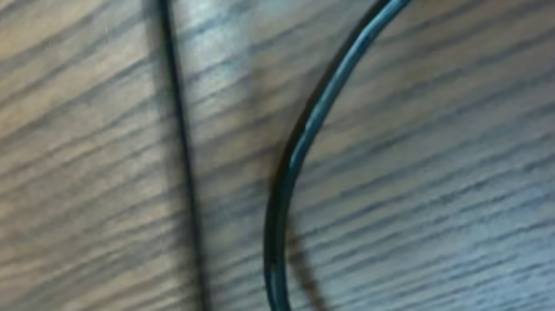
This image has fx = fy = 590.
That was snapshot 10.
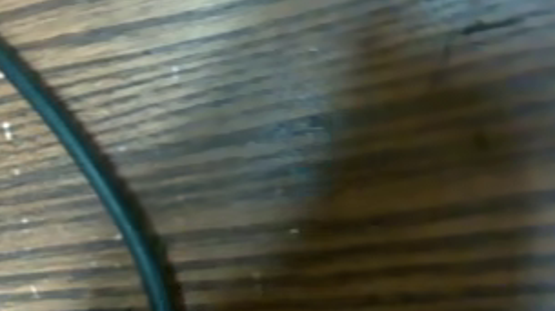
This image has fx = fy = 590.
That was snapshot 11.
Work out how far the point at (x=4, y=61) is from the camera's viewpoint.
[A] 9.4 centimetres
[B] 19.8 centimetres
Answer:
A
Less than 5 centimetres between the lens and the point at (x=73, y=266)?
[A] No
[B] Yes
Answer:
A
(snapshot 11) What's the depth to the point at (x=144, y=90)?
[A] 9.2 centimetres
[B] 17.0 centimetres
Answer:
A
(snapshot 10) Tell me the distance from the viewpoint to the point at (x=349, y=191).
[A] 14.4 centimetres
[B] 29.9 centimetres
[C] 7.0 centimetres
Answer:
A
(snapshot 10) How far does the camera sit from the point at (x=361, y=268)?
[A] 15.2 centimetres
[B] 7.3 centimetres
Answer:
A
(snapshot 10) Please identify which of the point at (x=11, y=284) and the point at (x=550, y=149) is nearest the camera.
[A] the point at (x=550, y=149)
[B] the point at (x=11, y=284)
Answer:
A
